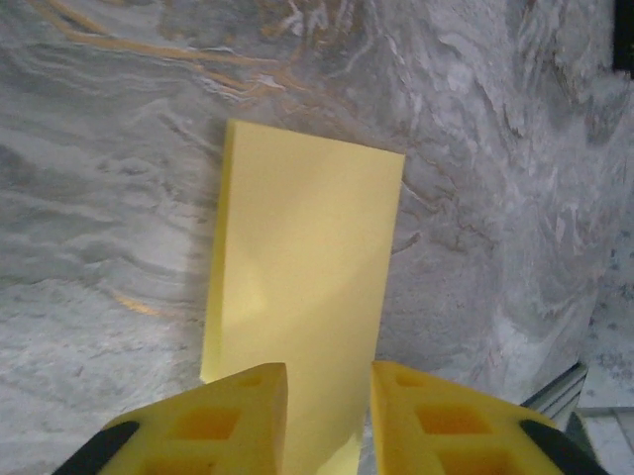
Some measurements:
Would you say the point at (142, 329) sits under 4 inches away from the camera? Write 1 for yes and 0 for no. 0
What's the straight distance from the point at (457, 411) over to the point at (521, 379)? 15.8 inches
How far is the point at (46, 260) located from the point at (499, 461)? 4.6 inches
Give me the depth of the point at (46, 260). 4.1 inches
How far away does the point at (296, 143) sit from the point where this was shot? 5.7 inches
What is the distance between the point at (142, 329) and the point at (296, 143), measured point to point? 3.3 inches
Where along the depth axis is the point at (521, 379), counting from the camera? 16.0 inches
